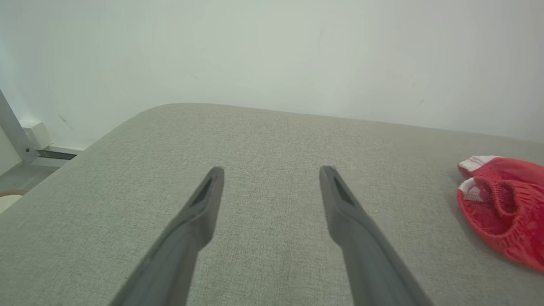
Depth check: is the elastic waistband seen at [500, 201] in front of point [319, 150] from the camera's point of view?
yep
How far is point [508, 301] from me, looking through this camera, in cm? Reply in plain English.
The z-distance from the camera to point [508, 301] is 17.6 centimetres.
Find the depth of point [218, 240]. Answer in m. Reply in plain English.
Along the camera's viewing axis, point [218, 240] is 0.214 metres out.
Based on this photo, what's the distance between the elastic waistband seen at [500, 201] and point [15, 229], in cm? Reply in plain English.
Point [15, 229] lies at a distance from the elastic waistband seen at [500, 201] of about 46.6 centimetres.
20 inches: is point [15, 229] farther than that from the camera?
nope
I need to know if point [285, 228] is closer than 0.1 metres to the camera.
nope
